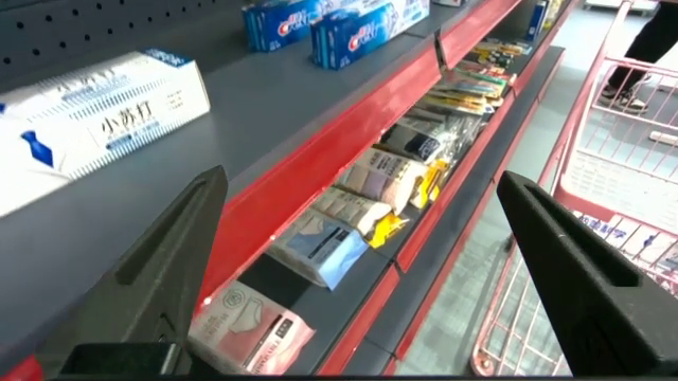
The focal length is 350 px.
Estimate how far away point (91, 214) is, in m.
0.201
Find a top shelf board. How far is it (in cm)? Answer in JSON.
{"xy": [265, 126], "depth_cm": 26.0}
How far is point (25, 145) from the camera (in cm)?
19.9
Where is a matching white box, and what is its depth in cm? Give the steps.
Location: (95, 111)
Edge pixels: (65, 74), (109, 162)
Apparent size = sqrt((109 - 65)^2 + (162 - 74)^2) = 98 px
Actual size: about 6.7 cm
Distance = focal length * actual size / apparent size = 350 * 6.7 / 98 = 23.9 cm
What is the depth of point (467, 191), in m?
1.408
